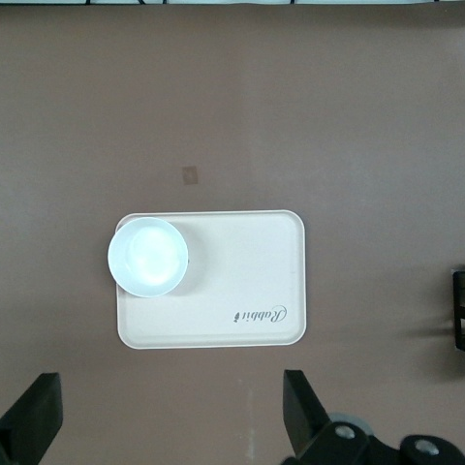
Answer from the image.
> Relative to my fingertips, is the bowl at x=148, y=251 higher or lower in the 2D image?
higher
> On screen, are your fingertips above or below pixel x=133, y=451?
above
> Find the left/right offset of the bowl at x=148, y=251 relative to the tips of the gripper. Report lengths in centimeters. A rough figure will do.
7 centimeters left
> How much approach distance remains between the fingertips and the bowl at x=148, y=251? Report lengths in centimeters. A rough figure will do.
43 centimeters
